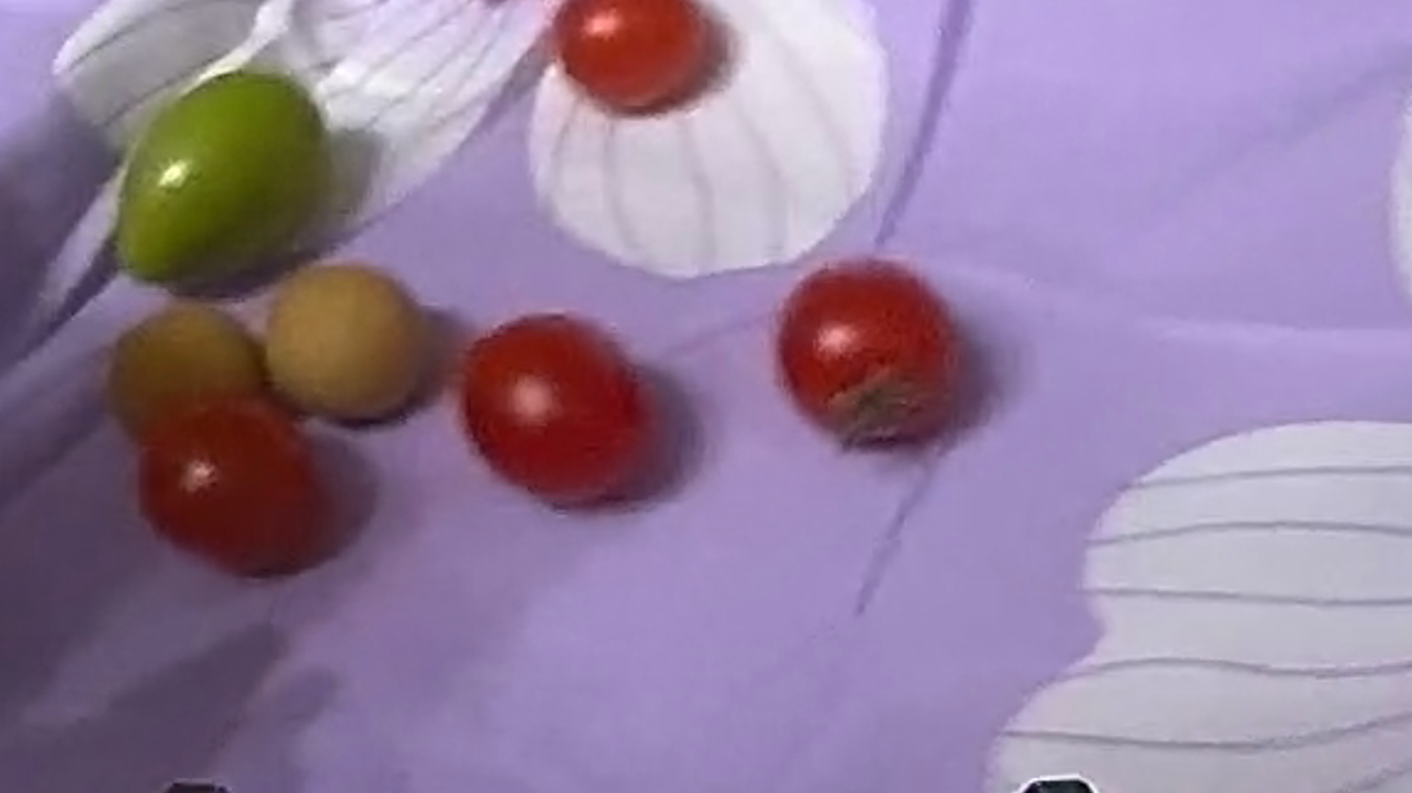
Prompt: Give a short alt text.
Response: Small red, green and tan round items on a patterned purple cloth.

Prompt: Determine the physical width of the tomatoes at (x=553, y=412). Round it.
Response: Approximately 3 centimeters.

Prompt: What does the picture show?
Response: Four red tomato-like items, one green oval fruit and two tan balls lie on a purple cloth with white petal shapes.

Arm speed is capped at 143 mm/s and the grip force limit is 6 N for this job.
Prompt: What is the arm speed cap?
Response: 143 mm/s

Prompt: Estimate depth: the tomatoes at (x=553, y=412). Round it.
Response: Estimated at 20 centimeters.

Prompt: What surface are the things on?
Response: A purple cloth with white petal shapes

